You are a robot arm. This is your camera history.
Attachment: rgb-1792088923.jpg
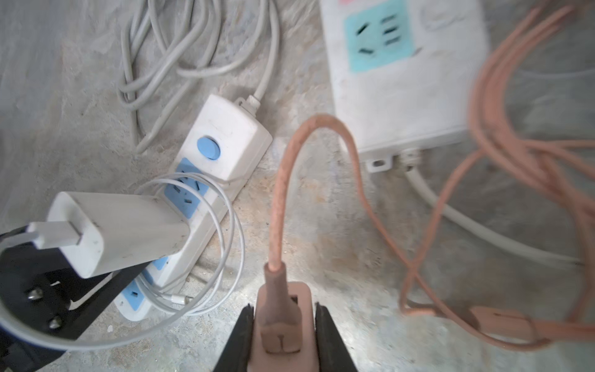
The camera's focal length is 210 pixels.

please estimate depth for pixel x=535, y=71 4.8 inches
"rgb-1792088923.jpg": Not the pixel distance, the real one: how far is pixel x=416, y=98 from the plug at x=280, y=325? 4.9 inches
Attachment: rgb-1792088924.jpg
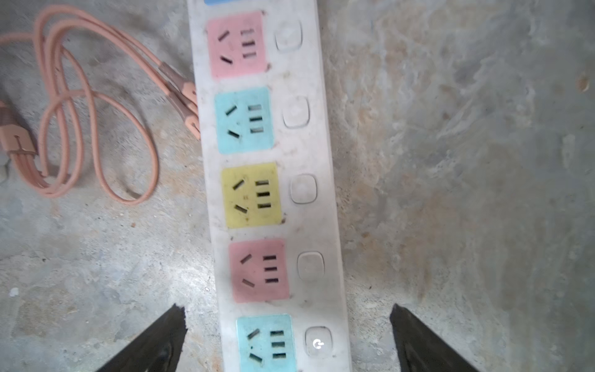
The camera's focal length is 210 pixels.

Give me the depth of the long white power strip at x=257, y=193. 4.9 inches
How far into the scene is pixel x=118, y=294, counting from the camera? 6.5 inches
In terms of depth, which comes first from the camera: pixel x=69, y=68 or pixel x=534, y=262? Pixel x=534, y=262
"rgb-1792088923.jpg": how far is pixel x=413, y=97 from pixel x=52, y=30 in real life 17.5 inches
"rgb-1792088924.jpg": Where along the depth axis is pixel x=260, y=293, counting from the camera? 4.9 inches
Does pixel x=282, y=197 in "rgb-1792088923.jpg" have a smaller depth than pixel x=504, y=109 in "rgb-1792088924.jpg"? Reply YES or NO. YES
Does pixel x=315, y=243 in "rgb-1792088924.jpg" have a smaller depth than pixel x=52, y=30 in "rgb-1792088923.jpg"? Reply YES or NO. YES
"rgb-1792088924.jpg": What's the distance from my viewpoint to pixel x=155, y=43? 6.3 inches
